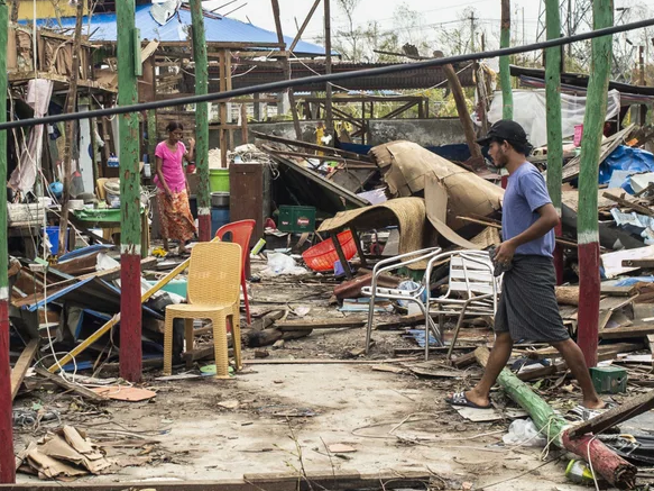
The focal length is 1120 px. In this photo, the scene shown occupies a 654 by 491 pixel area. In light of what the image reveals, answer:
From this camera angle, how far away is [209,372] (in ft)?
30.6

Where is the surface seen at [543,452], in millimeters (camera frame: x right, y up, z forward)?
(1309, -1257, 7014)

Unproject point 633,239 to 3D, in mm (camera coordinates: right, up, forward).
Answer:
(3996, 74, 15235)

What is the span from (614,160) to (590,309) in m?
13.1

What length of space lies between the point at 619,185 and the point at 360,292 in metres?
9.02

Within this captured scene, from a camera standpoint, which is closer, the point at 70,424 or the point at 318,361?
the point at 70,424

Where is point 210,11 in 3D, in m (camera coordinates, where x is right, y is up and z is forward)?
(-2.27, 4.54, 21.73)

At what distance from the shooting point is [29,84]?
49.5ft

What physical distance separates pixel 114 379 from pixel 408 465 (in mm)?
3121

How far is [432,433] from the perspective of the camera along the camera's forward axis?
758cm

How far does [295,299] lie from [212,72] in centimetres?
1233

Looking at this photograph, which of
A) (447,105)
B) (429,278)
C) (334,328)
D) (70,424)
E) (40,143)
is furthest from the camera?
(447,105)

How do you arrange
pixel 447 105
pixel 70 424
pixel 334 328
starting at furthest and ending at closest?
pixel 447 105 → pixel 334 328 → pixel 70 424

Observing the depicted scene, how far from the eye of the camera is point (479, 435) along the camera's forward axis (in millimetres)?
7508

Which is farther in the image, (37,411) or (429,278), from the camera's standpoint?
(429,278)

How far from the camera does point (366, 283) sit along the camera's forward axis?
13.2 m

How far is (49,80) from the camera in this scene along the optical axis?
15540 millimetres

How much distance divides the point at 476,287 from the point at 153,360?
116 inches

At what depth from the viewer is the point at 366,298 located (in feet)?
42.3

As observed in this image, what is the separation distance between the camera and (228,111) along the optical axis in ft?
89.8

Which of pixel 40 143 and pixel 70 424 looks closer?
pixel 70 424

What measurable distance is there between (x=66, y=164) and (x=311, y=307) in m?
5.60

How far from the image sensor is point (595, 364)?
896 centimetres
